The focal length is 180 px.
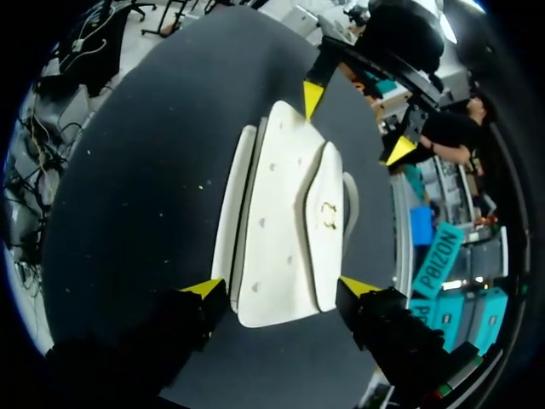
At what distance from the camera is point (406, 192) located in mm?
778

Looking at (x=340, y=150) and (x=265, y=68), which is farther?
(x=340, y=150)

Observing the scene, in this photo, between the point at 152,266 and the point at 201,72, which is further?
the point at 201,72

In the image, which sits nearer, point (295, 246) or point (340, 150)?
point (295, 246)

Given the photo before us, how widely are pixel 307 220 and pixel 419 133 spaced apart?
15.1cm

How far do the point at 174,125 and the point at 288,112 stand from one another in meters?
0.12

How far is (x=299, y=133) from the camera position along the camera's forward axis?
0.569 feet

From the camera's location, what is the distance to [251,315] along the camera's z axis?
110mm

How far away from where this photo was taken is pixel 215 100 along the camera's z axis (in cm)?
18.0

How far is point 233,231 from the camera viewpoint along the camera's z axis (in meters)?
0.17

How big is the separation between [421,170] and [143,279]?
2731 mm

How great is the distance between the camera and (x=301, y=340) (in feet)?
0.66

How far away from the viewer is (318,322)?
225 mm

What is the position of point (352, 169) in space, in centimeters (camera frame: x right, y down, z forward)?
(14.8, -9.0, 35.3)

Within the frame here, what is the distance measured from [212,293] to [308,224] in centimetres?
9.7

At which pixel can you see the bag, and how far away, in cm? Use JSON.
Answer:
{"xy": [285, 221], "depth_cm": 14.6}

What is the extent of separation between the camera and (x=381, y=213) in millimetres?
430

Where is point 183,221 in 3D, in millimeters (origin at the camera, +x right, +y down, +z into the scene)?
(-87, 8, 144)
